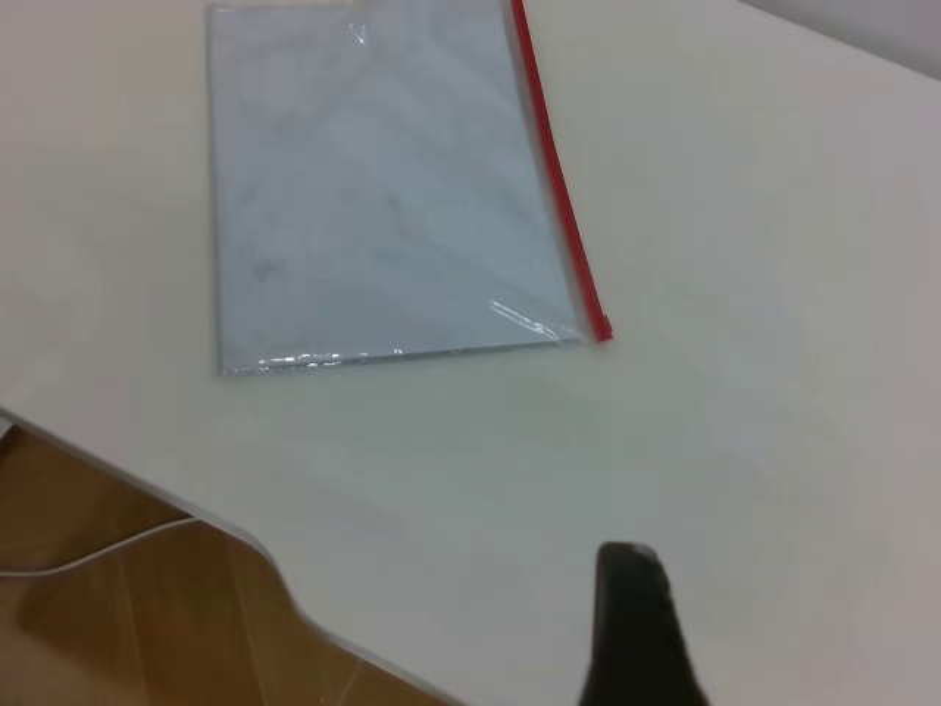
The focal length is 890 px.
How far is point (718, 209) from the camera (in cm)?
61.8
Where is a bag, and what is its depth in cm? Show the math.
Pixel: (375, 193)
Opposite edges: (211, 191), (557, 163)
Apparent size = √((557 - 211)² + (191 - 163)²) = 347 px
Physical size ≈ 23.4 cm
Depth = focal length · physical size / apparent size = 890 · 23.4 / 347 = 60.0 cm
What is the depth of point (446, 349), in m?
0.54
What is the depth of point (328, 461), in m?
0.50
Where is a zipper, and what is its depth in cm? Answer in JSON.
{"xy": [557, 175], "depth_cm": 61.9}
